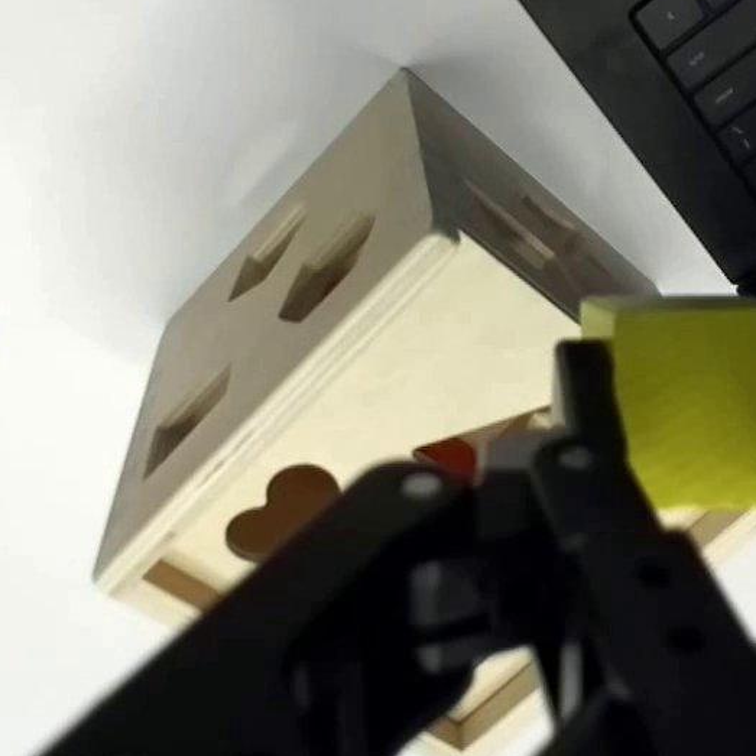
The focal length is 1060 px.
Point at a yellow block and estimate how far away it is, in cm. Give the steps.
Location: (710, 356)
Edges: (696, 298), (696, 506)
Size in pixels = 506 - 298 = 208 px
Physical size ~ 3.2 cm
Depth = focal length * physical size / size in pixels = 1060 * 3.2 / 208 = 16.3 cm
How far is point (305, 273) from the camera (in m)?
0.321
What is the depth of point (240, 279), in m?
0.374
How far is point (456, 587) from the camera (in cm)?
11.7
